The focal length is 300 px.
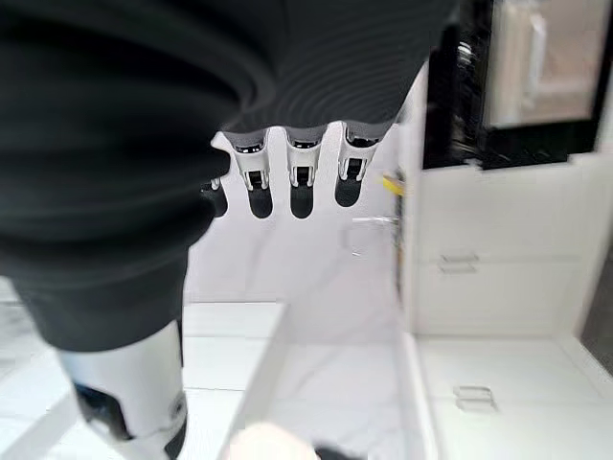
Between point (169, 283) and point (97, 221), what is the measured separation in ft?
0.066

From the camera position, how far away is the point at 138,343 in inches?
2.40

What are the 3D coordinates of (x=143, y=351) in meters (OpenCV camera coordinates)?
(-0.030, 0.021, 0.062)

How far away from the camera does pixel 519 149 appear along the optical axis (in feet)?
2.728

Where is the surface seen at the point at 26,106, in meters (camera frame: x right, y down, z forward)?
(-0.035, -0.019, 0.040)

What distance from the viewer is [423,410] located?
1072mm

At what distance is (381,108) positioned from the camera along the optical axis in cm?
9.1

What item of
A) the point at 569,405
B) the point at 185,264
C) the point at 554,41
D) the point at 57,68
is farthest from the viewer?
the point at 569,405

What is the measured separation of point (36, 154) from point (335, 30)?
0.059 meters

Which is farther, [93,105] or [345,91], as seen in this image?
[345,91]

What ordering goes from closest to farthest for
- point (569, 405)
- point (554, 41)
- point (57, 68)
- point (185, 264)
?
point (57, 68), point (185, 264), point (554, 41), point (569, 405)

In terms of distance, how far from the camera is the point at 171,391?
7.2 centimetres

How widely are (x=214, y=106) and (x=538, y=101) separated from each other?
40.22 inches

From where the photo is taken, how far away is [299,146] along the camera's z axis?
0.473 feet

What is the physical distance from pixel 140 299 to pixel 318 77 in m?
0.065

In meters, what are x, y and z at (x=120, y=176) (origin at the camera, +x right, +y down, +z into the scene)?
(-0.027, -0.011, 0.047)

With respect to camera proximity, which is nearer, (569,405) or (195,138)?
(195,138)

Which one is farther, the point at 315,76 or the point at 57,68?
the point at 315,76

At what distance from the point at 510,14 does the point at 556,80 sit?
19.8 cm

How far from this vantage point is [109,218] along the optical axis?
50 millimetres

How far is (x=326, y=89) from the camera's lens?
0.079 meters

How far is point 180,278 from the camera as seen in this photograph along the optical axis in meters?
0.070
